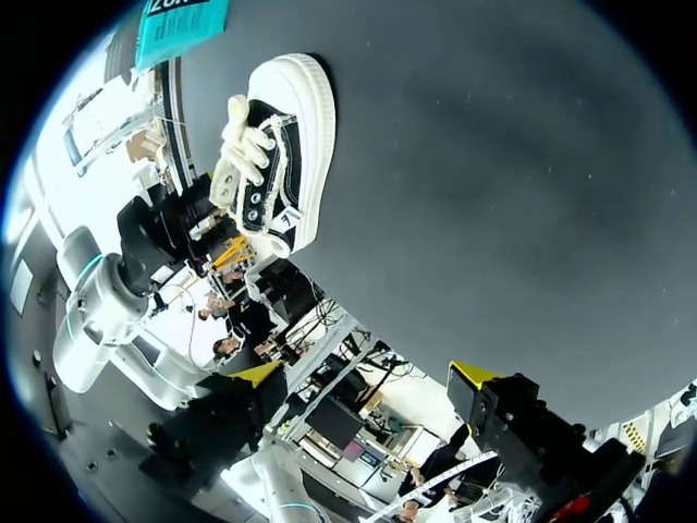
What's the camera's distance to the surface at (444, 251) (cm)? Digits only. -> 19.7
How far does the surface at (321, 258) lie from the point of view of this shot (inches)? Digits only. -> 13.4
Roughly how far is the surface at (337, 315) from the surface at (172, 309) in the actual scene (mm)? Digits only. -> 3212
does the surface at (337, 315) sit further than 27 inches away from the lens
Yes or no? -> yes
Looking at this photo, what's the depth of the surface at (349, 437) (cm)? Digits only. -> 110.3
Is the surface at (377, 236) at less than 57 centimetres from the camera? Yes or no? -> yes
